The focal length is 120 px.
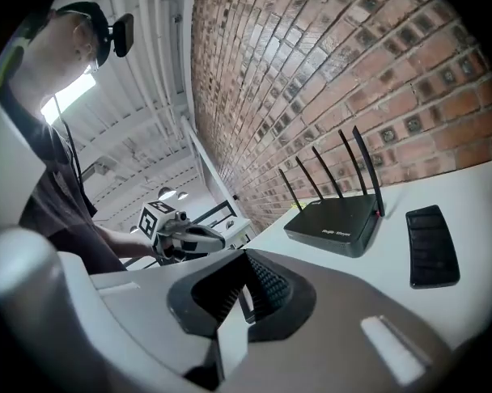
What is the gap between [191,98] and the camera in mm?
1266

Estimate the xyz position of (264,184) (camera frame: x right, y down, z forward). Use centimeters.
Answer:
(14.6, -10.1, 97.6)

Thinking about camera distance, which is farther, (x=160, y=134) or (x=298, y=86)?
(x=160, y=134)

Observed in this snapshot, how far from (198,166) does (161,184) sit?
1.469 metres

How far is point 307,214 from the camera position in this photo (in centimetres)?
37.8

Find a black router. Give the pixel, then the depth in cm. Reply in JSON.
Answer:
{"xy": [334, 221], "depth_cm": 26.2}

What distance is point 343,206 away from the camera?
284 mm

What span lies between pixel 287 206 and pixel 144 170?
3365 mm

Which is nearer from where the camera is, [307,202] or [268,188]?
[307,202]

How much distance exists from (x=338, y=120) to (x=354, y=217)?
30.8cm

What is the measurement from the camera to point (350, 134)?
0.294 metres

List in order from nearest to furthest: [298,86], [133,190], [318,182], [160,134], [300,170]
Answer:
[298,86] → [318,182] → [300,170] → [160,134] → [133,190]

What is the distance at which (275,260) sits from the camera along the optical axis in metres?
0.090

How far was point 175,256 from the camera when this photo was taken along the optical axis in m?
0.236

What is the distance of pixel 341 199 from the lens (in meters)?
0.322

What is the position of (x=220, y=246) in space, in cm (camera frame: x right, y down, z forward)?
(-5.0, 9.8, 23.0)

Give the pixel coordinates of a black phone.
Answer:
(432, 247)

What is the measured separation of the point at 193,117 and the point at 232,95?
1329 mm

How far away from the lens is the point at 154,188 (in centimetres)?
359.6
